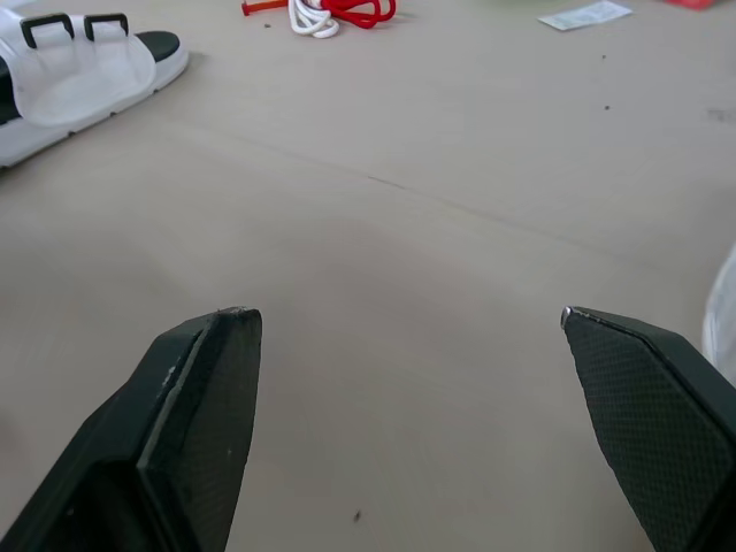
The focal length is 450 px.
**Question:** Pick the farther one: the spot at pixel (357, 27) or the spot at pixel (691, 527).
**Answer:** The spot at pixel (357, 27)

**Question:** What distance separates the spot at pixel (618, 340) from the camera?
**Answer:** 7.8 cm

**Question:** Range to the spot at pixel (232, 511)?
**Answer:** 7.3 cm

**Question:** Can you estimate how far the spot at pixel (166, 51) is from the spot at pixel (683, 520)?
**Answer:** 44.0 cm

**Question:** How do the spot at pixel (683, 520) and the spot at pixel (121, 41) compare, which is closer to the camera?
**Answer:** The spot at pixel (683, 520)

